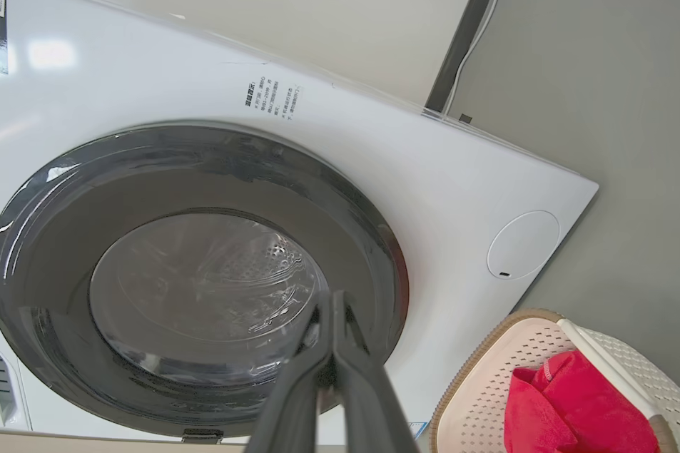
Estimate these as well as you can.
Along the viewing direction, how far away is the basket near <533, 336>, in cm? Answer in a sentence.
The z-distance from the camera to the basket near <533, 336> is 40.2 cm.
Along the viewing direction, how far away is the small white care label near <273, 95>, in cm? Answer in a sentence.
The z-distance from the camera to the small white care label near <273, 95> is 32.2 cm.
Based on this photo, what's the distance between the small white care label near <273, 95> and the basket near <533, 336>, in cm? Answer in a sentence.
The Euclidean distance from the small white care label near <273, 95> to the basket near <533, 336> measures 38.6 cm.
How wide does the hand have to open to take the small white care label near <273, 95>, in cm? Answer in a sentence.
A gripper closing on the small white care label near <273, 95> needs an opening of about 3.4 cm.
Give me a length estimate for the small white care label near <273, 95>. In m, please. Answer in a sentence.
Along its longest axis, the small white care label near <273, 95> measures 0.048 m.
